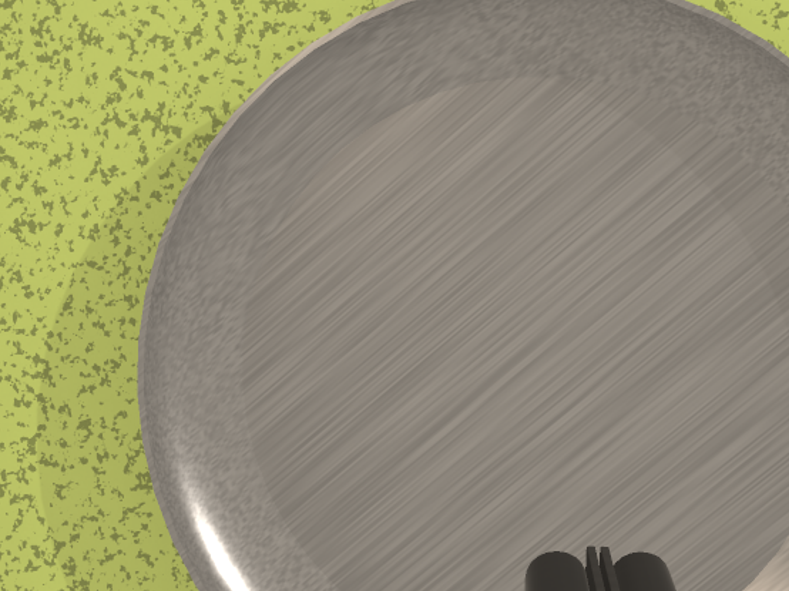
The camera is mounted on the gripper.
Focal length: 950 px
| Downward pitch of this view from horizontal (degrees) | 79 |
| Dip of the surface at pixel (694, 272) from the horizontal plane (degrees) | 0 |
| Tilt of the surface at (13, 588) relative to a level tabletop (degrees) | 0 |
